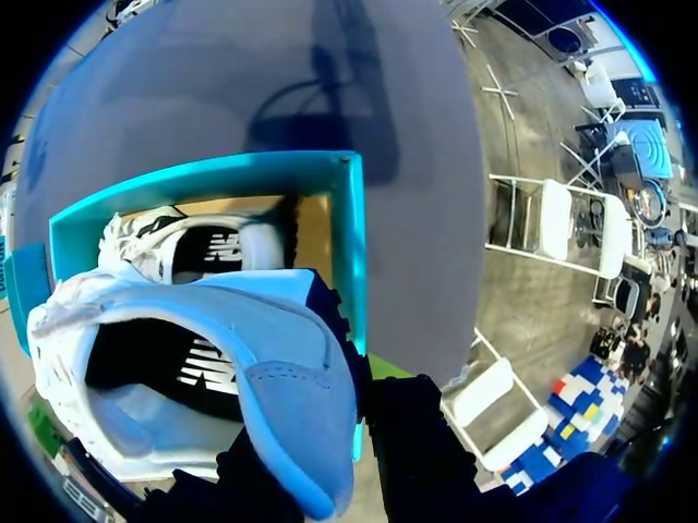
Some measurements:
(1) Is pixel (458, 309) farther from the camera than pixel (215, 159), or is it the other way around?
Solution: Pixel (458, 309), by depth.
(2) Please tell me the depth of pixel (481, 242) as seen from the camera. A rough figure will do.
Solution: Roughly 0.32 metres.
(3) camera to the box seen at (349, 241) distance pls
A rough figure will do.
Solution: I'd estimate 0.15 metres.
